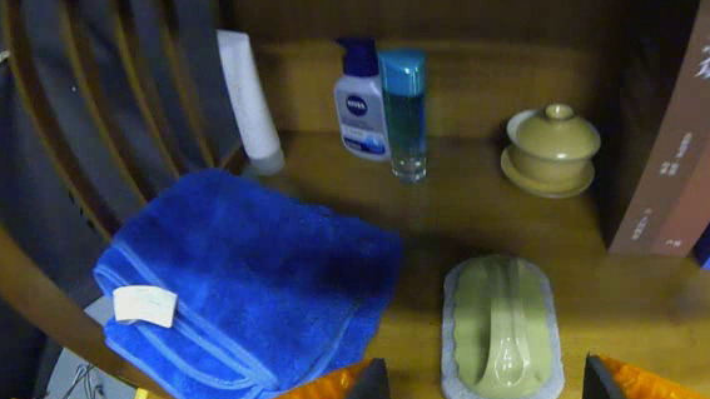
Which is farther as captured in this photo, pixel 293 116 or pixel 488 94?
pixel 293 116

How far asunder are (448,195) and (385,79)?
0.437ft

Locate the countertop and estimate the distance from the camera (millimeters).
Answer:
(654, 300), 234 millimeters

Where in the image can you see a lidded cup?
[551,148]

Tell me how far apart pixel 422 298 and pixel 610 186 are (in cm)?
18.8

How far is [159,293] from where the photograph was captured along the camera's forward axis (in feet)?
0.791

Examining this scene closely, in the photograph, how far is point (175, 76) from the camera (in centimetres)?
33.2

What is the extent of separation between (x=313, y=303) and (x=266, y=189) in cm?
11.4

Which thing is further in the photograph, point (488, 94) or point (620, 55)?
point (488, 94)

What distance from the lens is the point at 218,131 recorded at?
41.0 centimetres

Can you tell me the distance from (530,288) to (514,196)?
0.142 m

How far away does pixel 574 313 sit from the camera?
247mm

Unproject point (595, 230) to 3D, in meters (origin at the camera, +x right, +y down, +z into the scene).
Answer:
(0.198, 0.031, 0.298)

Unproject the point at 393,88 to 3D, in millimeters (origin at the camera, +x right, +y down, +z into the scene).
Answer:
(27, -101, 314)

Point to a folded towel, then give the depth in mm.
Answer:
(248, 289), 243 mm

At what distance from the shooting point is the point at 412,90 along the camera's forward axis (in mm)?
312

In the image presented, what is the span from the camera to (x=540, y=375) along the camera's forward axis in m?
0.195

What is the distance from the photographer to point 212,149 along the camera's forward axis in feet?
1.333

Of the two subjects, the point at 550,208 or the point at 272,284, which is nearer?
the point at 272,284

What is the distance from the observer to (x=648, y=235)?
0.252m
